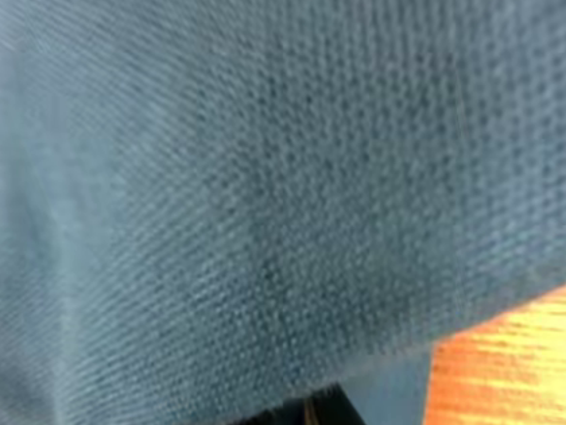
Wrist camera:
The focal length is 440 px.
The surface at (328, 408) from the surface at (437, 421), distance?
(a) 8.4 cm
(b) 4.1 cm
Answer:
(a)
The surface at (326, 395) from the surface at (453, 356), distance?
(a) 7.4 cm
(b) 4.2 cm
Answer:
(a)
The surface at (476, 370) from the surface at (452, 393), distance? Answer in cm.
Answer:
1.0 cm.
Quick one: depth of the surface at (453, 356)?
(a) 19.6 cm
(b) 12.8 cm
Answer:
(b)
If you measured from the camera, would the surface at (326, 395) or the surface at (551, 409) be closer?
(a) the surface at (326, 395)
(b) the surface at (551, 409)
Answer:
(a)
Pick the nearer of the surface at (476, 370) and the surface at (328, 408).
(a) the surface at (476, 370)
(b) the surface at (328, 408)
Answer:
(b)
